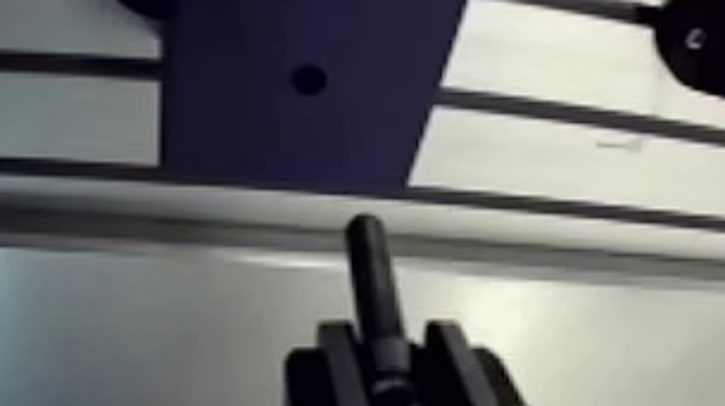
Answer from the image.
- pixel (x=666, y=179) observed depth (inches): 15.3
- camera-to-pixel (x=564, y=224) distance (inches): 15.8
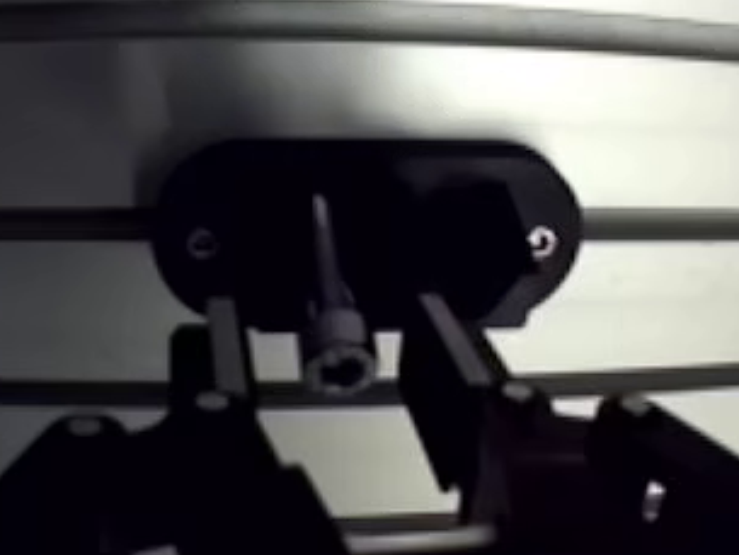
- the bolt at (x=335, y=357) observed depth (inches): 6.9
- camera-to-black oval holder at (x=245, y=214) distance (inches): 8.0
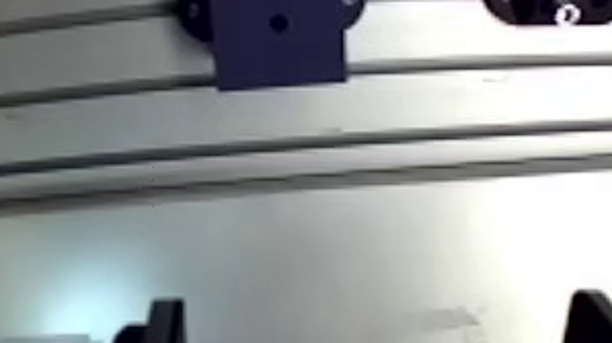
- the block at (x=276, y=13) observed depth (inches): 16.9
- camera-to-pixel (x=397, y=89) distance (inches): 20.8
